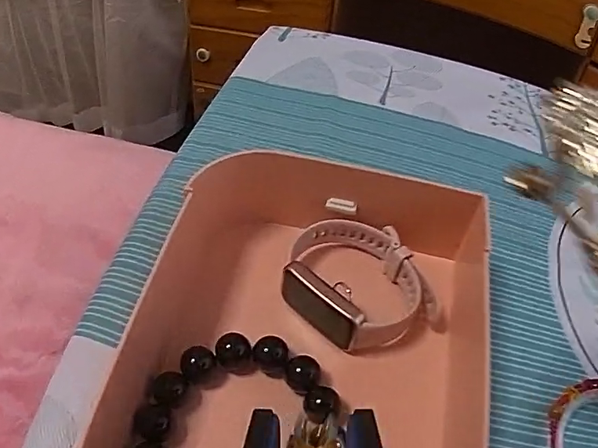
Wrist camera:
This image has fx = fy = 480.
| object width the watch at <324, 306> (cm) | 6.1 |
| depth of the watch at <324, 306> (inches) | 8.0 |
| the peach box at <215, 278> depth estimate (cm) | 22.4 |
